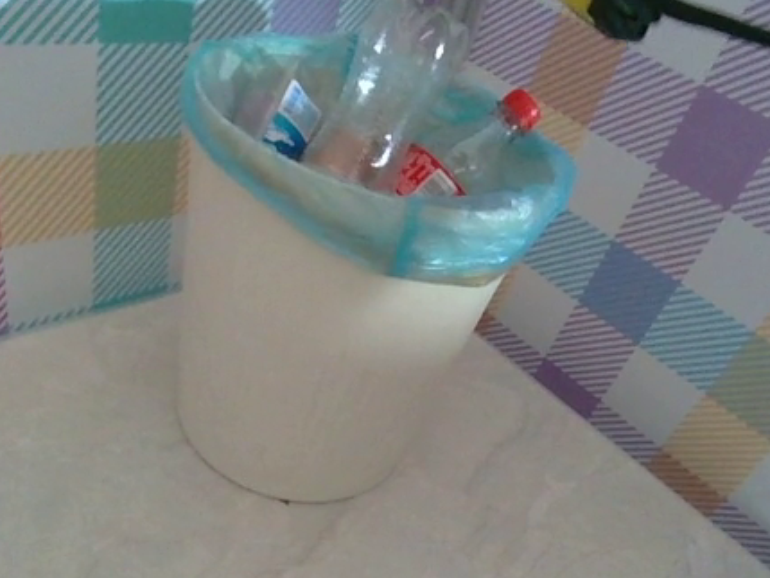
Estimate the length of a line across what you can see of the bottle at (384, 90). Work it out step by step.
True span ~ 6.8 cm
Opposite edges: (351, 74), (425, 111)
Span in the image = sqrt((425 - 351)**2 + (111 - 74)**2) = 83 px
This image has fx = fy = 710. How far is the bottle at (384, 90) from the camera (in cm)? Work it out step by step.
Distance from the camera = focal length * true span / span in the image = 710 * 6.8 / 83 = 58.2 cm
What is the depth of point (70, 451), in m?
0.579
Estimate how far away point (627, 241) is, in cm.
77.5
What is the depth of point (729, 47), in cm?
64.8
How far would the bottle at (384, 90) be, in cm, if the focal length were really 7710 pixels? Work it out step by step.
Distance from the camera = focal length * true span / span in the image = 7710 * 6.8 / 83 = 631.7 cm
